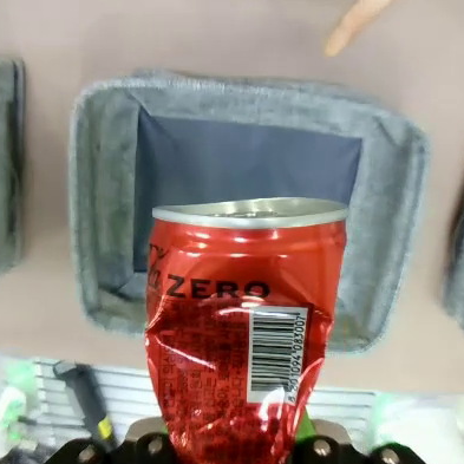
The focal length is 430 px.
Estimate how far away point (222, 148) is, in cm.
37.6
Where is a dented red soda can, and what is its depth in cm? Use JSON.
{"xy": [243, 272], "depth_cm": 9.1}
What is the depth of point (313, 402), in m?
0.704
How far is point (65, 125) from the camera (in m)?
0.373
